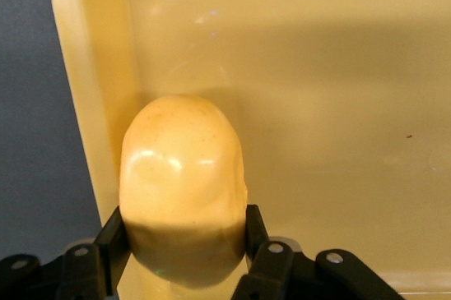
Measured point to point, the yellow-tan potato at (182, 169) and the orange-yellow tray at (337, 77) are 10.0 centimeters apart.
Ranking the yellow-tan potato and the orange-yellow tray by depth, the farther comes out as the orange-yellow tray.
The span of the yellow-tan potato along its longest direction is 8.8 centimeters.
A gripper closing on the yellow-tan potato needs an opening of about 5.9 centimeters.
